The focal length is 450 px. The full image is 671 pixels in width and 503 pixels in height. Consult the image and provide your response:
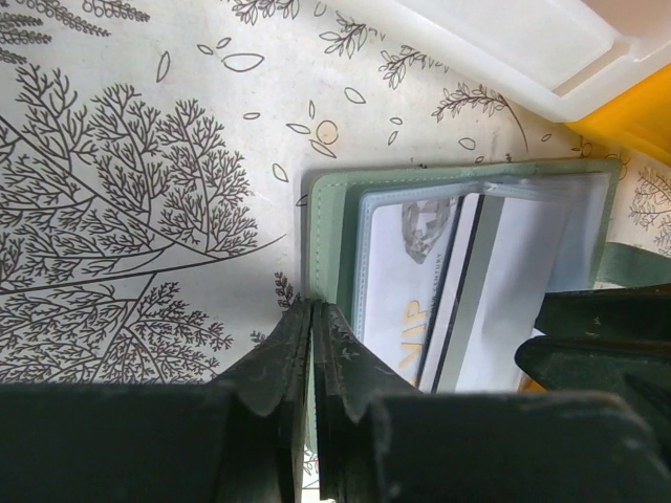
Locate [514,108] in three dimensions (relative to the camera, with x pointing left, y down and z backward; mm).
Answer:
(-68, -54, -174)

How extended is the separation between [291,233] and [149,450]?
11.4 centimetres

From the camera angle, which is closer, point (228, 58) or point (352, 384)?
point (352, 384)

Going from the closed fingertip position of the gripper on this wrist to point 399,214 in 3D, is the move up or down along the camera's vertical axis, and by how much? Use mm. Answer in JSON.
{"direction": "up", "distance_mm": 33}

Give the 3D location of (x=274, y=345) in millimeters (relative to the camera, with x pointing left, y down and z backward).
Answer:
(14, 21, -100)

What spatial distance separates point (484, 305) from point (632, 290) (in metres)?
0.059

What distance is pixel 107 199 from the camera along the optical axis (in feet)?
0.369

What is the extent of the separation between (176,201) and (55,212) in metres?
0.029

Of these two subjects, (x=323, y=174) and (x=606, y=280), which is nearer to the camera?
(x=323, y=174)

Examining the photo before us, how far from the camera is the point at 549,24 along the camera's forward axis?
11.4cm

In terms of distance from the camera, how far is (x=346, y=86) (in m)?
0.136

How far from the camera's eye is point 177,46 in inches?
4.36

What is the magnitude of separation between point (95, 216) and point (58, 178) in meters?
0.012

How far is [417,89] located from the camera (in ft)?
0.491

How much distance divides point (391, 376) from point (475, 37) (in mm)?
84

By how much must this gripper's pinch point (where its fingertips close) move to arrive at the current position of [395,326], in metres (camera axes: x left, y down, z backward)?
(-0.029, 0.007, -0.015)

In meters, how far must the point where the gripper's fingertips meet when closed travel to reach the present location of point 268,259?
0.024

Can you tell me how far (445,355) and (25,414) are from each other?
0.167m

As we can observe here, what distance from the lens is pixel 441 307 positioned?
0.173m

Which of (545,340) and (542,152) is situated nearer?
(545,340)

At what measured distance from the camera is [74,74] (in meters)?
0.102

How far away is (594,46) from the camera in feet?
0.400

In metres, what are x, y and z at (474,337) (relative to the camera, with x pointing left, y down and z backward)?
(-0.057, 0.036, -0.187)

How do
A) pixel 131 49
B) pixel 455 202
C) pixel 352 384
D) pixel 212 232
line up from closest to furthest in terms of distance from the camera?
pixel 352 384, pixel 131 49, pixel 212 232, pixel 455 202

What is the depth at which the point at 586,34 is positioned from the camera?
118 millimetres

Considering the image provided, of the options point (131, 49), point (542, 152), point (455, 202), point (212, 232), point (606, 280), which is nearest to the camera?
point (131, 49)

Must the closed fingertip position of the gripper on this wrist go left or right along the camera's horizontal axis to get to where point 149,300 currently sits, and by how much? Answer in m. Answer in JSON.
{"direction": "left", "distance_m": 0.045}
